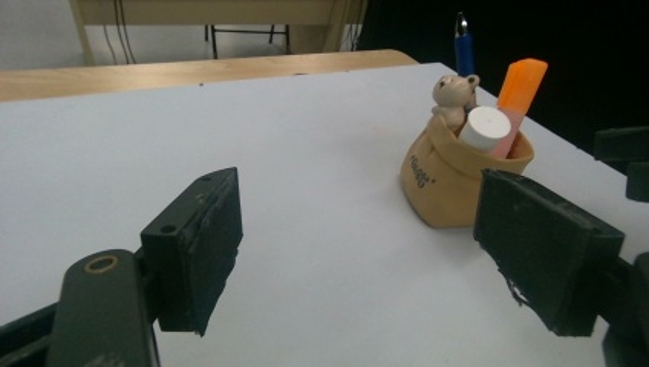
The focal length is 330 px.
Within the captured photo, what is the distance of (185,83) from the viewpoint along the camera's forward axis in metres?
0.40

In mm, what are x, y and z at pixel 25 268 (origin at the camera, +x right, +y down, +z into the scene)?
(-168, 48, 185)

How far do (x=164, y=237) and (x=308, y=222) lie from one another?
0.615 feet

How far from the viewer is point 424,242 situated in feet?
0.84

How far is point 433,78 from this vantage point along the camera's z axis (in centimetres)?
50.8

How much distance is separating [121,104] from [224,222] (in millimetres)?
298

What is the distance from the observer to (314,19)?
1.65 m

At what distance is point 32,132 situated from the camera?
0.27 metres

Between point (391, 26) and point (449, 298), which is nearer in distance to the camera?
point (449, 298)

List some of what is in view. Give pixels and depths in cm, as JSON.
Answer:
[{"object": "bear", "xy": [455, 95], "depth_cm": 23.8}, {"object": "pouch", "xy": [450, 184], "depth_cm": 23.9}]

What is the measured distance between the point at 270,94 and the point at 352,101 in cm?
10.0

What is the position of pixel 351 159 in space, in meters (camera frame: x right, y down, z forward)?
(0.025, -0.023, 0.317)

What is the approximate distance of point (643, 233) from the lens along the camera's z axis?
316mm

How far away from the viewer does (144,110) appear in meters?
0.31

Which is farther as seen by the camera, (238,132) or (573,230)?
(238,132)

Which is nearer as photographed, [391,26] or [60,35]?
[391,26]

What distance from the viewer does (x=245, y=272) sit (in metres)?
0.21

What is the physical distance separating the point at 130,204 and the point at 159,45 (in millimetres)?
2092
